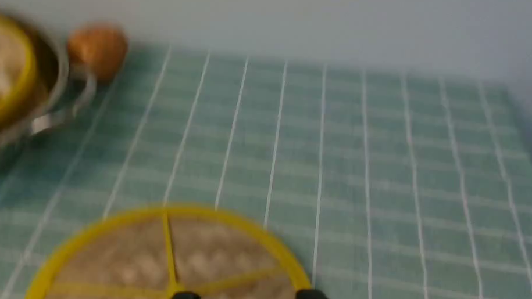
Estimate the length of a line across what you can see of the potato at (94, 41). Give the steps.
Actual size ≈ 5.2 cm
Endpoints: (79, 29), (121, 64)
Size in the image = √((121 − 79)² + (64 − 29)²) = 55 px
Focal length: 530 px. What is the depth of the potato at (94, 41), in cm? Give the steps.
Depth = focal length × actual size ÷ size in the image = 530 × 5.2 ÷ 55 = 50.1 cm
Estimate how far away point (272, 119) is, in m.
0.531
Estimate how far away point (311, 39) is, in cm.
57.3
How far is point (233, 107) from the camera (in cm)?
53.9
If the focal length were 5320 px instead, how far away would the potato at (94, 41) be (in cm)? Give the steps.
Depth = focal length × actual size ÷ size in the image = 5320 × 5.2 ÷ 55 = 503.0 cm
